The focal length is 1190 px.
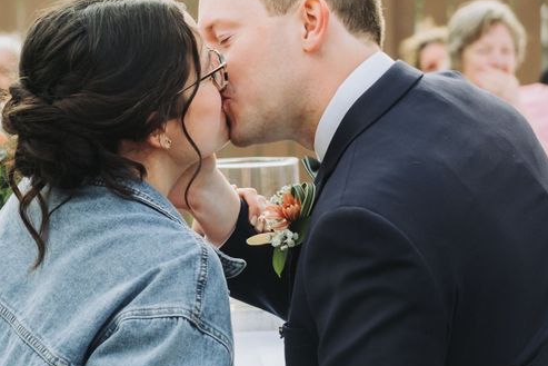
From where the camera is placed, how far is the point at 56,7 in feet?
5.31

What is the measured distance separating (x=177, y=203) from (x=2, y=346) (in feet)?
2.27

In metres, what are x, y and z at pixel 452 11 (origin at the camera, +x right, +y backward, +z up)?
(1.17, -7.90, 1.12)

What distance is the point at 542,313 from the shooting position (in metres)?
1.69

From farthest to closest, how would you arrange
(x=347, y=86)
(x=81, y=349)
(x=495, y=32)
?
(x=495, y=32) → (x=347, y=86) → (x=81, y=349)

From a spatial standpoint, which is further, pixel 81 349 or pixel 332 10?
pixel 332 10

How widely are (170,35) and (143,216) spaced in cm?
25

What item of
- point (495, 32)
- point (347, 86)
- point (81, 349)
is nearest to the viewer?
point (81, 349)

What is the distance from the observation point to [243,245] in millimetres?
2263

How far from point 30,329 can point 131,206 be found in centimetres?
21

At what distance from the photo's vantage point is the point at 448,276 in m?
1.59

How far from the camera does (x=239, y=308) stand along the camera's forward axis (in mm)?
2489

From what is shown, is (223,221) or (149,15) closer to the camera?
(149,15)

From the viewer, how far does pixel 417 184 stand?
5.29ft

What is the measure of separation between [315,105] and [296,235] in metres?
0.23

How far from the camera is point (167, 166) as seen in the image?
1.73 meters

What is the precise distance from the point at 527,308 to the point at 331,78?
553 mm

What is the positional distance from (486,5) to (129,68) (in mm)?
4362

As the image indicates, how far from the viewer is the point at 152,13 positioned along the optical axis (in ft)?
5.25

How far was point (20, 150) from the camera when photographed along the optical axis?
63.6 inches

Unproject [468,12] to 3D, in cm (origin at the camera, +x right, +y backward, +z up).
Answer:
(92, -574, 81)

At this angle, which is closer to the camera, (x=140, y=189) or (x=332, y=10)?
(x=140, y=189)

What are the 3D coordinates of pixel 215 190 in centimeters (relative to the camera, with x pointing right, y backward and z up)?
(-11, -220, -1)
